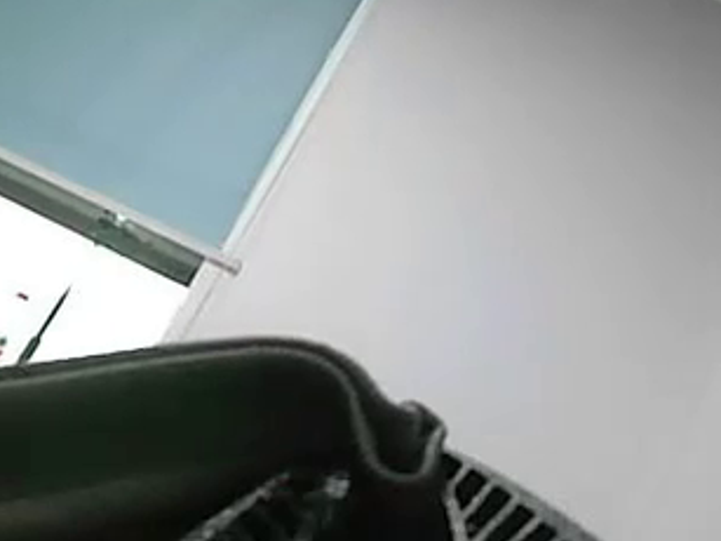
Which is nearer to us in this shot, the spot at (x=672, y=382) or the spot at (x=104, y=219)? the spot at (x=672, y=382)
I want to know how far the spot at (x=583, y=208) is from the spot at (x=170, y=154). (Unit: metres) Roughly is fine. 0.9 metres
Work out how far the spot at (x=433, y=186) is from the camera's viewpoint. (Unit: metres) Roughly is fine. 2.3 metres
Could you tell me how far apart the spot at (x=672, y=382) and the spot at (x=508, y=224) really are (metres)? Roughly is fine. 0.5 metres
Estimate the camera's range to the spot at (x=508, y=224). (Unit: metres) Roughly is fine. 2.2 metres
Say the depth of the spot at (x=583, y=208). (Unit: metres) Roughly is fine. 2.2 metres
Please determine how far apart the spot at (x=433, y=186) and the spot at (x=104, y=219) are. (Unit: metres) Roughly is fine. 0.7 metres
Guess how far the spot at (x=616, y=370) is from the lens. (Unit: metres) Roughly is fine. 2.1 metres
